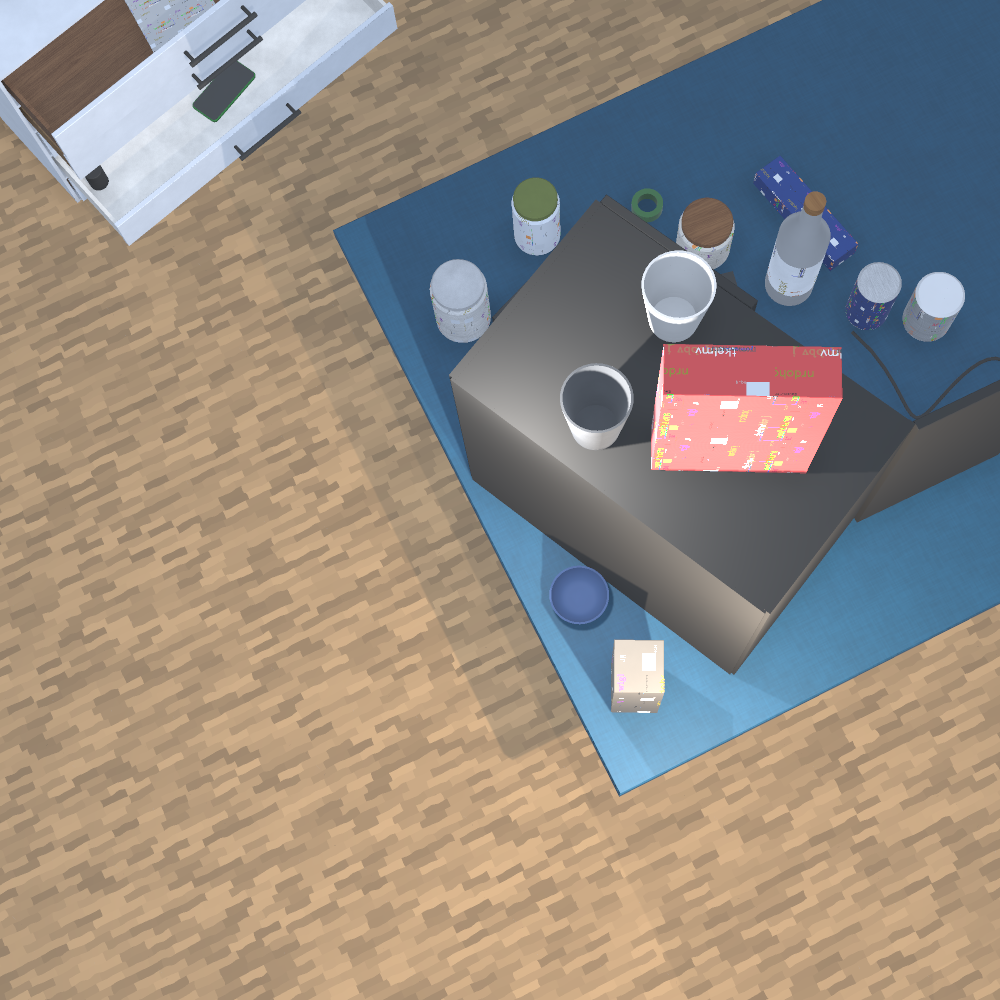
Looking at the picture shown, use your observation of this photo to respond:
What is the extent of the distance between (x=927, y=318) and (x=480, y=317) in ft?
2.221

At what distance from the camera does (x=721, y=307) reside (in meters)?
2.116

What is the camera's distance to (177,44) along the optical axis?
311.7 centimetres

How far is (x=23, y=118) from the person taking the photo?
3.234 meters

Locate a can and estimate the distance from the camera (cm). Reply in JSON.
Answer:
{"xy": [873, 295], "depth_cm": 248.1}

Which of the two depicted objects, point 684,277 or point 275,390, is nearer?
point 684,277

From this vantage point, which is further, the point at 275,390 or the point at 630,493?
the point at 275,390

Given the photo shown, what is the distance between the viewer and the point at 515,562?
2.524 m

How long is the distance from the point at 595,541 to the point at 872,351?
0.590 metres

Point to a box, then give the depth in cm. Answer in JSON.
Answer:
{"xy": [637, 676], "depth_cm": 226.6}

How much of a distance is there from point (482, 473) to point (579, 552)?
18.6 cm

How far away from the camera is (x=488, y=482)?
8.182ft

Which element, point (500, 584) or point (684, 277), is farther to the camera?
point (500, 584)

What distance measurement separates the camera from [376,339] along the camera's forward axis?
11.431ft

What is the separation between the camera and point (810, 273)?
2.495 m

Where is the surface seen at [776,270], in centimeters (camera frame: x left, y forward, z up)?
(-42.1, 252.0, 34.9)

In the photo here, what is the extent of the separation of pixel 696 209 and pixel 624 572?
59.4 cm

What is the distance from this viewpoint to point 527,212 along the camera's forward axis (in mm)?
2520

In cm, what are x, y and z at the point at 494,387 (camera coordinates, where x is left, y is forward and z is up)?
(0.7, 210.1, 14.3)
